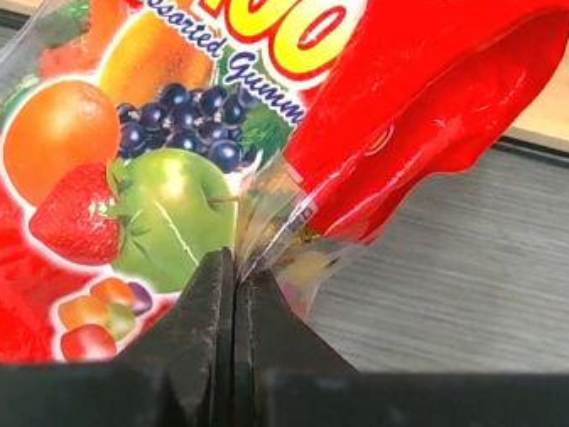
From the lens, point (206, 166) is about 6.0 in away.
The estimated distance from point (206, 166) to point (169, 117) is 0.7 in.
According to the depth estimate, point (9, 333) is 6.3 in from the camera.
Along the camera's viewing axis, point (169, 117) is 6.3 in out.
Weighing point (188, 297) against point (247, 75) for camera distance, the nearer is point (188, 297).
